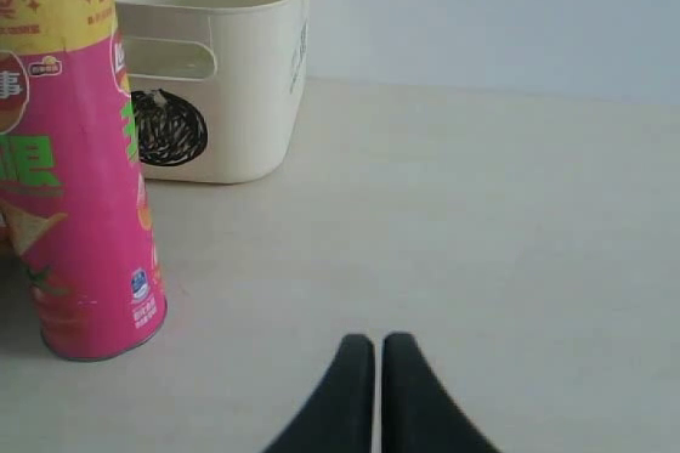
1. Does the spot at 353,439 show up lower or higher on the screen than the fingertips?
lower
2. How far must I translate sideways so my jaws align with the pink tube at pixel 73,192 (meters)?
0.136 left
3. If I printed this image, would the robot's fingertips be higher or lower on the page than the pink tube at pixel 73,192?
lower
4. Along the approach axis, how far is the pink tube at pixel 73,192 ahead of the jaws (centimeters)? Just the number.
15.3
